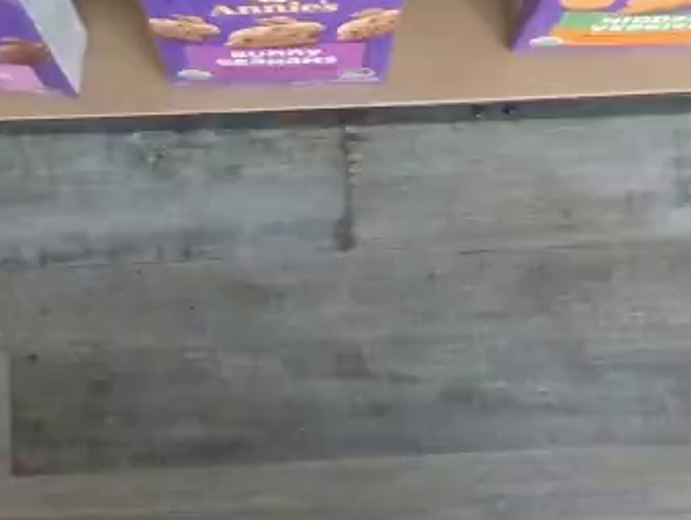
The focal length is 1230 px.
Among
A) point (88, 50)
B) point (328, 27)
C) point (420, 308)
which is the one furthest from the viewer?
point (420, 308)

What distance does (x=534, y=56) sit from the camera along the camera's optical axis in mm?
806

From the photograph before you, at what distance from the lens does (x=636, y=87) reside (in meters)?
0.81

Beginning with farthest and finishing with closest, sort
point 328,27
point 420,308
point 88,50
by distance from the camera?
point 420,308
point 88,50
point 328,27

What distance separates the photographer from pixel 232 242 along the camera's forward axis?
2.794ft

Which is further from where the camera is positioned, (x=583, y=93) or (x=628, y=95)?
(x=628, y=95)

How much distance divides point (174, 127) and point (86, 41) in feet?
0.31

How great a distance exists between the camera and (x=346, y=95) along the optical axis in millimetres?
801

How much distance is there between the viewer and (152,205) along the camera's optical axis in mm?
854

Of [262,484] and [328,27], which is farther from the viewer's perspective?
[262,484]

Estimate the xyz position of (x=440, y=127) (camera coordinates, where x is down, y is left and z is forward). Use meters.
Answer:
(-0.092, -0.066, 0.872)

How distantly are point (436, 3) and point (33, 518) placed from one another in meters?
0.43

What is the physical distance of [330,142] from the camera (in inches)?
34.13

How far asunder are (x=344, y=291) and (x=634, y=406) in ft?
0.68

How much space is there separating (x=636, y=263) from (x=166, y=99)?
0.34 m

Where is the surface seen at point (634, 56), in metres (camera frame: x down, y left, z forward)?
(-0.128, -0.181, 0.806)

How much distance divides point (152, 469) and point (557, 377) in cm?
28.1

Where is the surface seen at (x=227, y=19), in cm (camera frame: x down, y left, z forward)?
(-13.0, 6.4, 67.1)

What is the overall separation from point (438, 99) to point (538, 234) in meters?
0.13

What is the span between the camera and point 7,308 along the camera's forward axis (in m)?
0.84

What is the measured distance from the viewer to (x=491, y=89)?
80.5 cm

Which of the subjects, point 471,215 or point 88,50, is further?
point 471,215

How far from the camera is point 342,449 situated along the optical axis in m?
0.83
